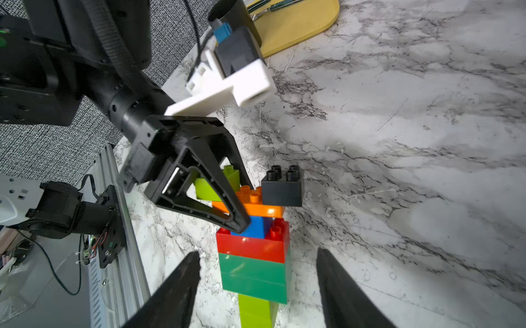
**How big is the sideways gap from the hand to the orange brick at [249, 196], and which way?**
Probably 0.7 cm left.

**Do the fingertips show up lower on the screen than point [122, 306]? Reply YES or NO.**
NO.

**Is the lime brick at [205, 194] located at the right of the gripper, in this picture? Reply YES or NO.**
NO

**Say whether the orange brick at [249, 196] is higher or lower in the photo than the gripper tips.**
The orange brick at [249, 196] is higher in the photo.

